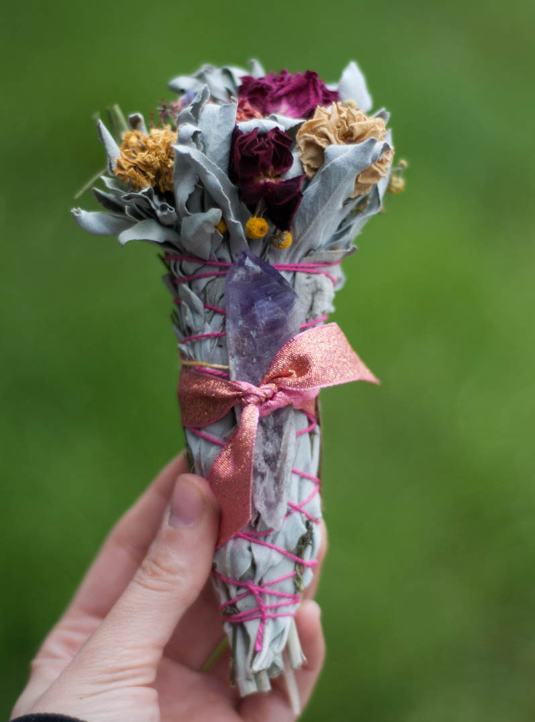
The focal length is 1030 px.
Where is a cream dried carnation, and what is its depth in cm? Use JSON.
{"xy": [342, 134], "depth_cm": 31.9}
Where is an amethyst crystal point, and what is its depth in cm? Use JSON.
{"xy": [250, 362], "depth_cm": 32.3}
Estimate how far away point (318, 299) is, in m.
0.33
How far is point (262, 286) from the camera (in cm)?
31.8
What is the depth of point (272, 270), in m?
0.32
